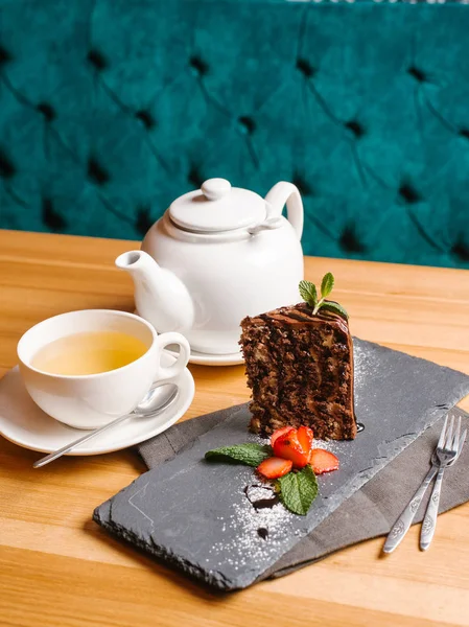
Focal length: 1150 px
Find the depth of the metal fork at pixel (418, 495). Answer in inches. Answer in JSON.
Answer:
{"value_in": 33.2}
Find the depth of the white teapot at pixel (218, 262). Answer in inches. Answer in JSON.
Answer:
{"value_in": 39.5}
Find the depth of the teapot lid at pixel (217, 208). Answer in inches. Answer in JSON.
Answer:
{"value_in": 40.4}
